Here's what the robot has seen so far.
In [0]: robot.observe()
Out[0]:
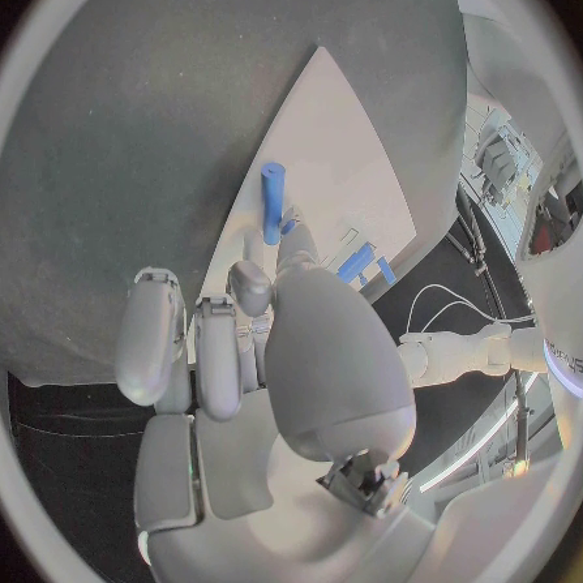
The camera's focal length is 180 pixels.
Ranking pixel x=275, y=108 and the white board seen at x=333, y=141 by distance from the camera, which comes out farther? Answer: the white board seen at x=333, y=141
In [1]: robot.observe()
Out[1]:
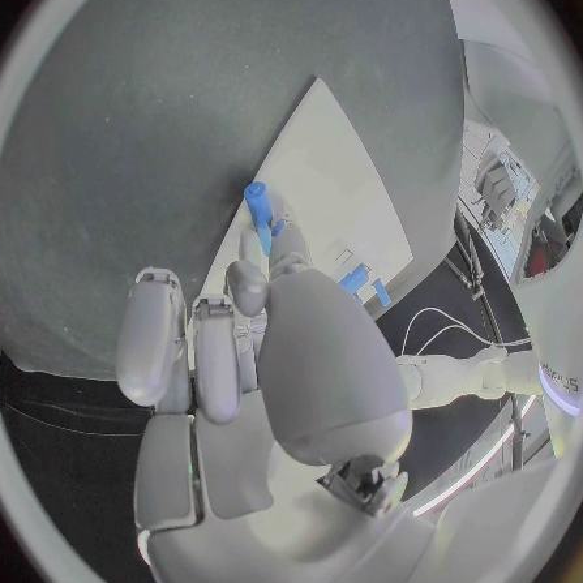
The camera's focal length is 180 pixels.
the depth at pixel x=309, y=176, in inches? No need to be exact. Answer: approximately 5 inches
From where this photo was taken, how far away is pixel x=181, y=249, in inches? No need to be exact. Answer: approximately 5 inches
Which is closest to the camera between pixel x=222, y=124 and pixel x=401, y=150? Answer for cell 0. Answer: pixel x=222, y=124
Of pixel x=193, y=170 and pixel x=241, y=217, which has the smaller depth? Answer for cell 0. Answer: pixel x=193, y=170
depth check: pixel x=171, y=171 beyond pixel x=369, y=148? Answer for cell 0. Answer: no
